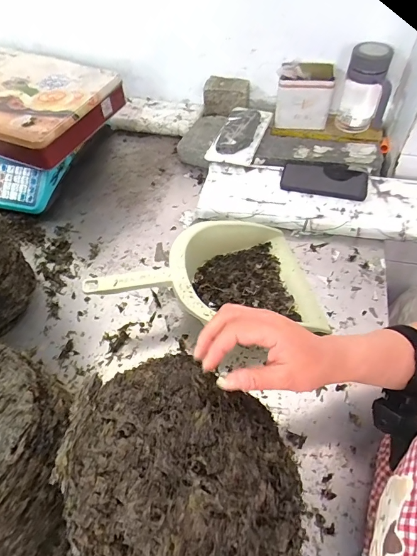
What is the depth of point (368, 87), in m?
0.77
